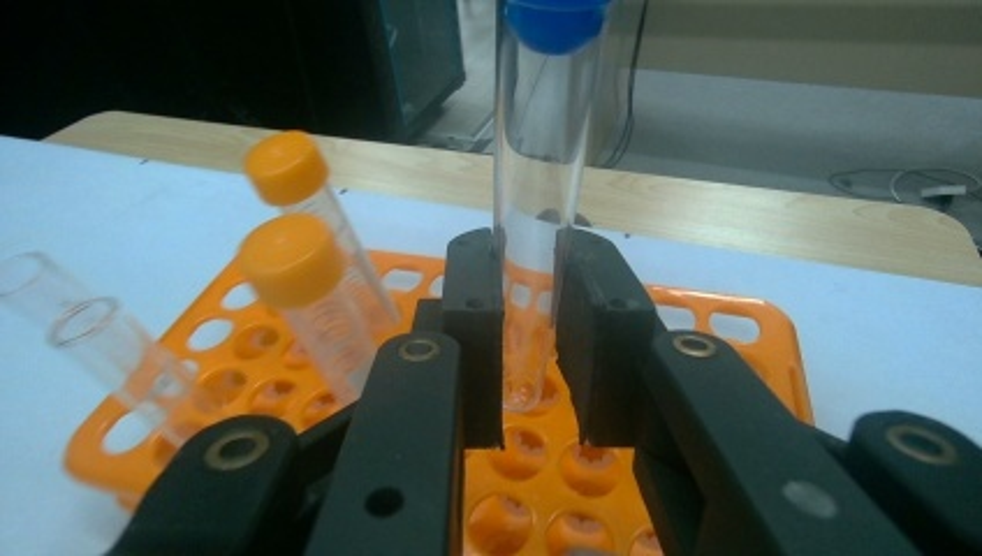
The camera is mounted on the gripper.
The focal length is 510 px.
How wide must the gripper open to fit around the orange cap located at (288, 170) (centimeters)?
1.9 cm.
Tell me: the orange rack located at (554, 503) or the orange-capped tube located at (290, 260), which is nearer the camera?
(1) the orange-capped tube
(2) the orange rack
(1)
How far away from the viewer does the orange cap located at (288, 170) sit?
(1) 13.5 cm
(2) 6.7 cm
(1)
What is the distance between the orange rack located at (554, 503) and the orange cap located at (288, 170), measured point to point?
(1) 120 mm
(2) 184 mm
(1)
